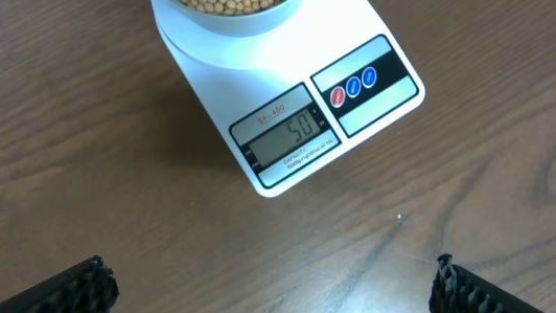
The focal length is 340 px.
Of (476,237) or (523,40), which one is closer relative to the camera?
(476,237)

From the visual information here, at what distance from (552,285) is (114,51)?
39.3 centimetres

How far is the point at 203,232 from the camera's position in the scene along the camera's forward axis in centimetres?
26.2

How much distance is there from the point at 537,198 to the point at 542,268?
5.3cm

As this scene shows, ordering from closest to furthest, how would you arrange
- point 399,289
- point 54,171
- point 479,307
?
point 479,307
point 399,289
point 54,171

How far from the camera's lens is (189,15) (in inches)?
8.48

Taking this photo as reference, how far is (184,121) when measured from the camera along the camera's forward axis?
0.28 m

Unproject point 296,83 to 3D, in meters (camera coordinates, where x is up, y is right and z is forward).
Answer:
(0.055, 0.014, 0.258)

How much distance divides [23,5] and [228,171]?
0.24 m

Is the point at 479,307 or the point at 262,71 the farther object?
the point at 262,71

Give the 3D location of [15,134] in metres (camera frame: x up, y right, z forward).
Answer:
(0.018, -0.219, 0.278)

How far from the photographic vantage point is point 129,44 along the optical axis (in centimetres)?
29.0

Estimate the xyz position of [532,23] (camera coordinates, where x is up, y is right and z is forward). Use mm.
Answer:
(111, 213, 285)

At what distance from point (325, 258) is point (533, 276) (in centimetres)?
15.7

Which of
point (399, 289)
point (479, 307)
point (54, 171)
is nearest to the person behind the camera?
point (479, 307)

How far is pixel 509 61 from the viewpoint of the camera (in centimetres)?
28.0

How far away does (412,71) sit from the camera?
0.858 ft

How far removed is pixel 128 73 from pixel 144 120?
0.04 meters

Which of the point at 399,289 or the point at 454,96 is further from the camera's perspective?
the point at 454,96

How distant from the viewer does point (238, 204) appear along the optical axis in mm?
265

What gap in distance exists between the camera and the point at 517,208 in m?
0.26

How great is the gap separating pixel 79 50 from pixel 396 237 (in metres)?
0.30

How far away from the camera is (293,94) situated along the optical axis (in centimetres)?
25.7
